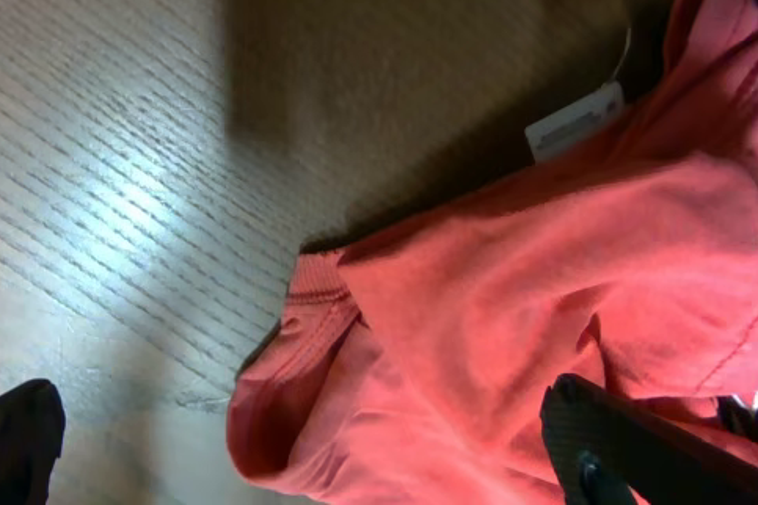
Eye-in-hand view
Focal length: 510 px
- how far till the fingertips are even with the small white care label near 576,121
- 9.0 cm ahead.
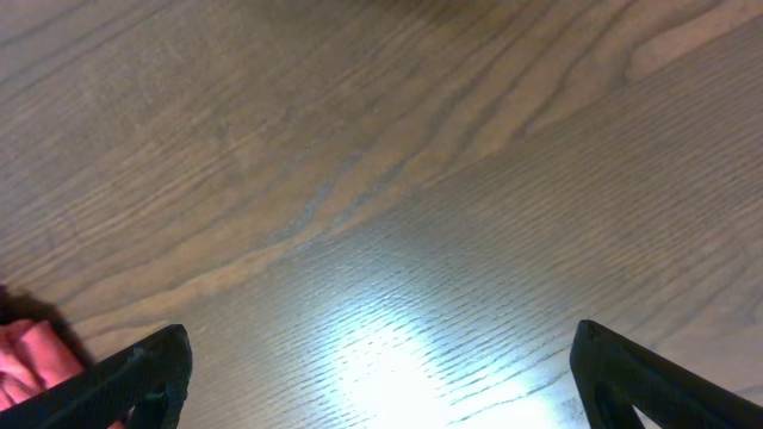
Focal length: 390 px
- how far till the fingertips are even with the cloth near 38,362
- 14.3 cm ahead.
